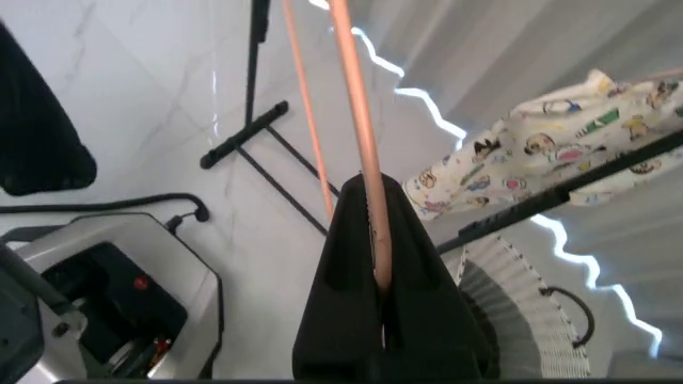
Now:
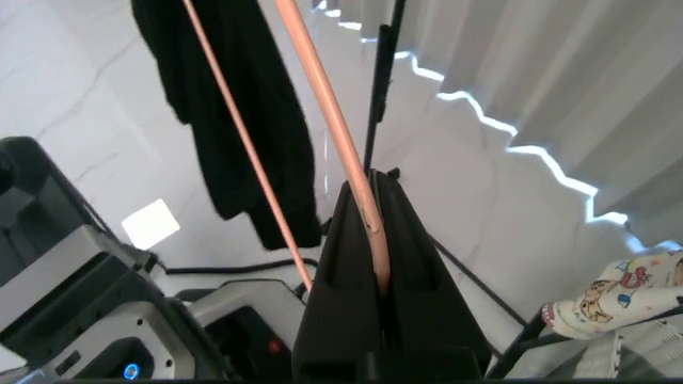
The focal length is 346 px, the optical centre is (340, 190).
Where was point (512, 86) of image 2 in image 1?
[402, 26]
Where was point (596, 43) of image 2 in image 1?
out of view
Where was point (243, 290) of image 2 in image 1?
[100, 226]
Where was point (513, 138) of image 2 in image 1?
[401, 79]
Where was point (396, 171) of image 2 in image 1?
[284, 104]
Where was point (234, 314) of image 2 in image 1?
[88, 251]
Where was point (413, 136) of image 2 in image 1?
[304, 68]
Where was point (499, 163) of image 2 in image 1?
[387, 103]
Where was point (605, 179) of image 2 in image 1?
[472, 123]
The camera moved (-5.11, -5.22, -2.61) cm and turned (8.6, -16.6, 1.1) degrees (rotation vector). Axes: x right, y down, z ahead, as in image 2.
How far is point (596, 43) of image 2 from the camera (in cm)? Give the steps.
Same point in image 1: out of view, so can't triangulate
Depth by eye ≈ 106.9 cm
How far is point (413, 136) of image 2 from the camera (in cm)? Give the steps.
Same point in image 1: (304, 68)
Lens distortion: small
With the camera's turn undone = (304, 68) rotated by (-8.6, 16.6, -1.1) degrees = (403, 123)
Shift in y = 123 − 136 = -13 px
Pixels from centre = 123 − 190 = -67 px
Depth = (focal length × move down − pixels from centre × move ahead) / shift = (346 × (-5.22) − (-67) × (-2.61)) / (-13) = (-1806.12 − 174.87) / (-13) = -1980.99 / (-13) = 152.4 cm
